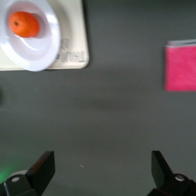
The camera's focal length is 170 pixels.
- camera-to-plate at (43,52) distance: 52.7 cm
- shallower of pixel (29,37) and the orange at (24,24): The orange at (24,24)
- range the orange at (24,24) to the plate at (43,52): 9.6 cm
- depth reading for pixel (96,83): 50.1 cm
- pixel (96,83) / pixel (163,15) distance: 24.9 cm
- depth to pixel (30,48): 54.2 cm
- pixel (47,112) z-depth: 61.2 cm
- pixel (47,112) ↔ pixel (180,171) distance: 48.9 cm
